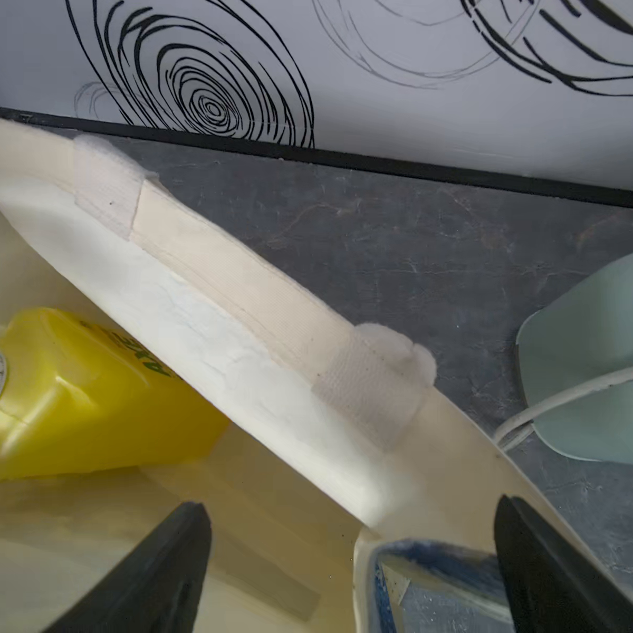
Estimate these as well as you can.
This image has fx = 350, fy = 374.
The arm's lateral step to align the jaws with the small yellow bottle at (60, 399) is 6.0 inches left.
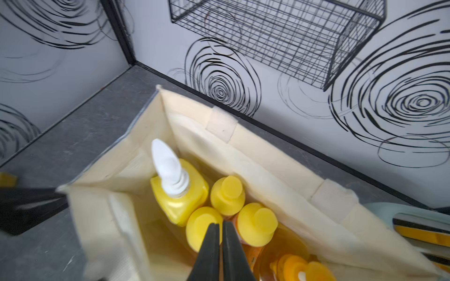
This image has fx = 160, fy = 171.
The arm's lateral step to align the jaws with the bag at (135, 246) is 3.7 inches left.
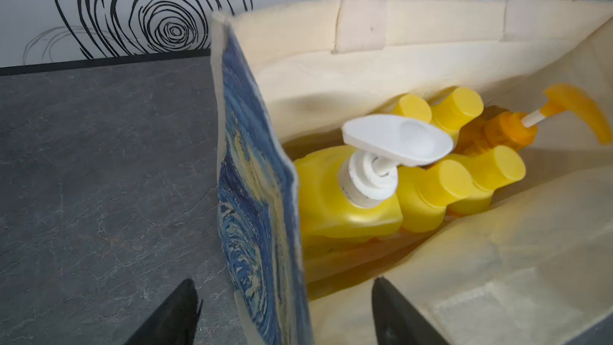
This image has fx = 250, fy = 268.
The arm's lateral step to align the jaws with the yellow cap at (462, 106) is 5.8 inches right.
